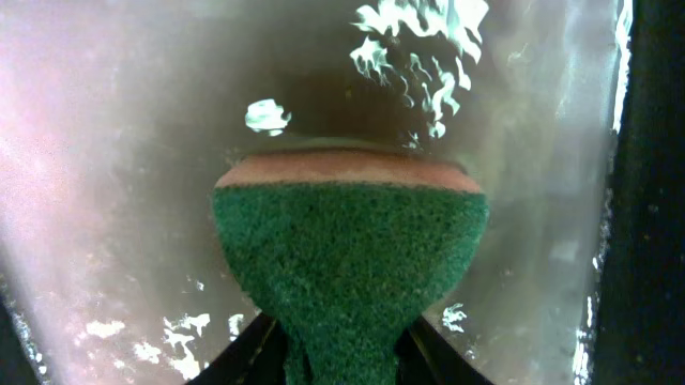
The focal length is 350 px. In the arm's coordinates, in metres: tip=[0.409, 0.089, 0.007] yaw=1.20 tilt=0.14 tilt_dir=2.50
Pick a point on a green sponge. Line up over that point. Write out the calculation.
Green sponge: pixel (348, 246)
Spot straight below the gripper: (338, 318)
Error right in the picture ≈ 0.001 m
Error up in the picture ≈ 0.030 m
Picture right, in the arm's axes = (cos(yaw), sin(yaw)) = (cos(1.20), sin(1.20)) = (0.362, 0.932)
Picture up, in the arm's axes = (-sin(yaw), cos(yaw)) = (-0.932, 0.362)
Move = error right × picture right + error up × picture up = 0.001 × (0.362, 0.932) + 0.030 × (-0.932, 0.362) = (-0.028, 0.012) m
New position = tip + move = (0.409, 0.089) + (-0.028, 0.012) = (0.381, 0.101) m
Length of the move = √((-0.028)² + 0.012²) = 0.030 m
Lined up to begin with (within 0.02 m)? 0.030 ≥ 0.02, so no
